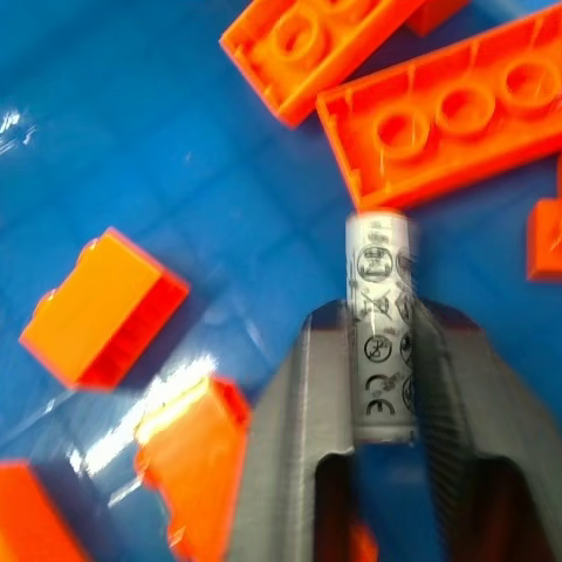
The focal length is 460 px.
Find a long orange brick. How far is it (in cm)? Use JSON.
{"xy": [475, 111], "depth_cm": 10.5}
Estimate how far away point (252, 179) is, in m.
0.124
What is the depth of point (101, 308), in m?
0.103
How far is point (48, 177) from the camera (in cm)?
13.6
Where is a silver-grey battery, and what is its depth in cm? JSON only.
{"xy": [378, 317], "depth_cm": 9.1}
